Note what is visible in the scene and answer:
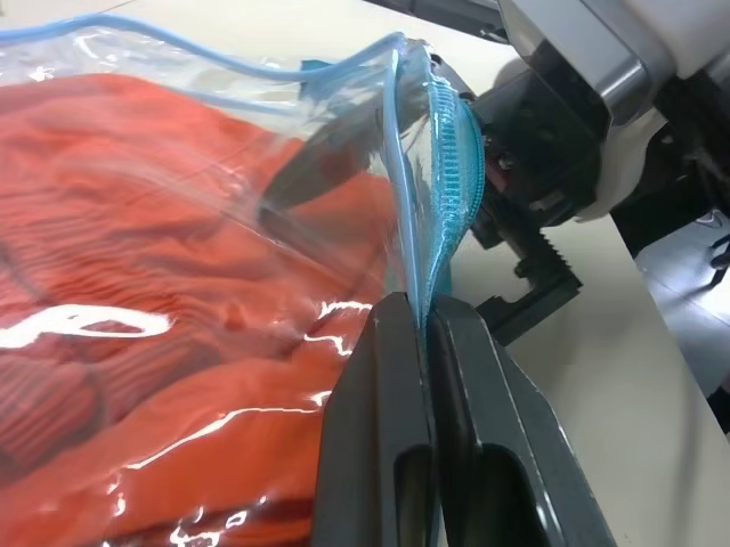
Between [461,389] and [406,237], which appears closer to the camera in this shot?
[461,389]

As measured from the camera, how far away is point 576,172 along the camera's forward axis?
13.9cm

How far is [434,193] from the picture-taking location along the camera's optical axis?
99 mm

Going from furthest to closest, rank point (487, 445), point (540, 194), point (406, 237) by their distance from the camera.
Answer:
point (540, 194) → point (406, 237) → point (487, 445)

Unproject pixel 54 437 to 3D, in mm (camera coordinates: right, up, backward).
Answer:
(-79, -41, -113)

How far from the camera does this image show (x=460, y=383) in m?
0.065

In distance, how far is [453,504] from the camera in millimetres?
63

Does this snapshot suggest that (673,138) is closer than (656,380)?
Yes

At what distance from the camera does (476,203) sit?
103 mm

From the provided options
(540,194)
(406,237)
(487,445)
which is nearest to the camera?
(487,445)

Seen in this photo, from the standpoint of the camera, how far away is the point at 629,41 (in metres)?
0.099

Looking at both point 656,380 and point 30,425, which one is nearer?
point 30,425

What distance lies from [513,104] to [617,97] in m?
0.039

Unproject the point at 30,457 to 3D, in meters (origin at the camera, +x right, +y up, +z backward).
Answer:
(-0.083, -0.045, -0.110)

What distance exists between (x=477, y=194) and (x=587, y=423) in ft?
0.347

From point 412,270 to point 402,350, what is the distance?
2.6 centimetres

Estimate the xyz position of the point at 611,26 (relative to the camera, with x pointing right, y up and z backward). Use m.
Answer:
(0.056, 0.056, -0.100)

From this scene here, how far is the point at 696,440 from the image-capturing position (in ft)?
0.553

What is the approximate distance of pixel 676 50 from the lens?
9.5 centimetres

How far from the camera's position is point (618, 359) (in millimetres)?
186

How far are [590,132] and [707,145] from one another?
0.029 meters

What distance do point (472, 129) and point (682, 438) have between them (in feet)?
0.480
